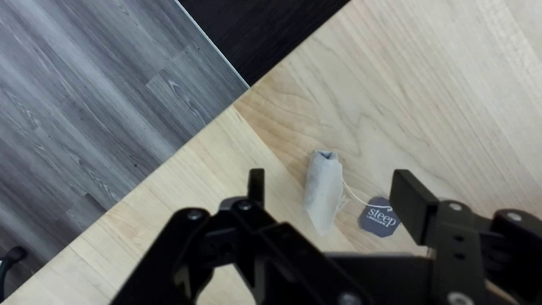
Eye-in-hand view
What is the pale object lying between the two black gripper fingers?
A tea bag
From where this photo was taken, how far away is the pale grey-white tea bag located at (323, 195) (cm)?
19.5 centimeters.
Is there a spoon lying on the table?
No, there isn't.
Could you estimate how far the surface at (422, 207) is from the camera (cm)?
13.2 centimeters.
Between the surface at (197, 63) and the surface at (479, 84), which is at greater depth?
The surface at (197, 63).
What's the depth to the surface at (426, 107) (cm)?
20.6 centimeters.
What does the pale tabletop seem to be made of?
Light-coloured wood
